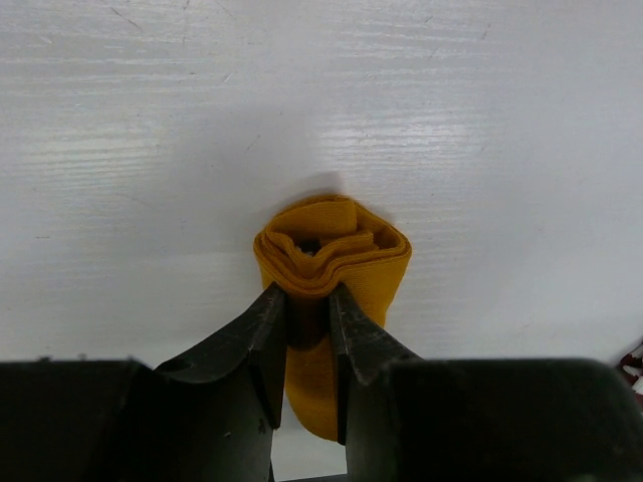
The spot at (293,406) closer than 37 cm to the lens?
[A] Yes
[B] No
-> A
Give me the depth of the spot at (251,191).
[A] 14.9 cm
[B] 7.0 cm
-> A
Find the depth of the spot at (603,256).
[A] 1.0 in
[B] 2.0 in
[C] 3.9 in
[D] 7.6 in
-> D
